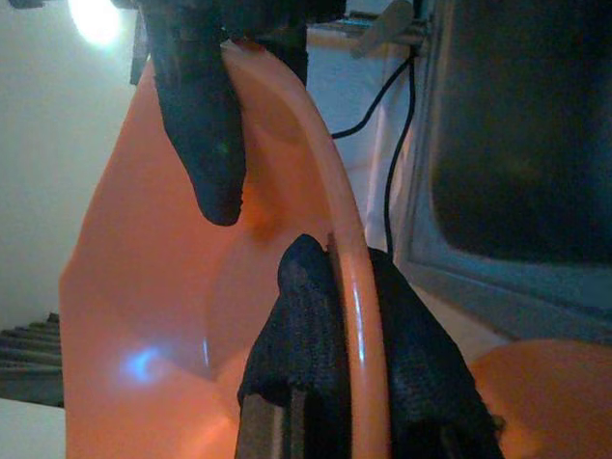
Input: Can you tell how far point x=94, y=302 is from the camera?
Output: 21.2 cm
Input: Need depth of point x=282, y=310 from the camera.
Output: 7.0 cm
Input: What's farther from the viewpoint: point x=441, y=166 or point x=290, y=283?
Output: point x=441, y=166
